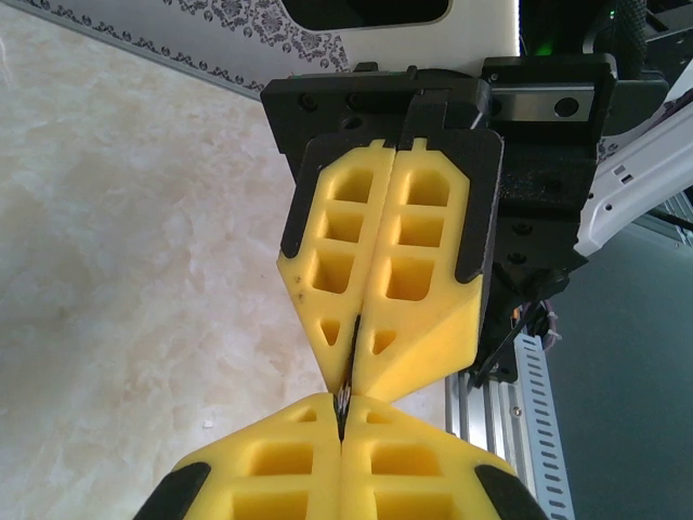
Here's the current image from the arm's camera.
Between the spot at (56, 26) and the spot at (336, 400), the one closer to the camera is the spot at (336, 400).
Between the spot at (191, 76) and the spot at (353, 260), the one closer to the camera is the spot at (353, 260).
Between the spot at (138, 352) and the spot at (499, 399), the one closer to the camera is the spot at (138, 352).
The depth of the spot at (689, 288) is 69.6 cm.
The distance of the spot at (689, 288) from the spot at (191, 76) is about 84.9 cm.
The direct distance between the spot at (336, 400) and the spot at (353, 260) works out to 3.3 cm.
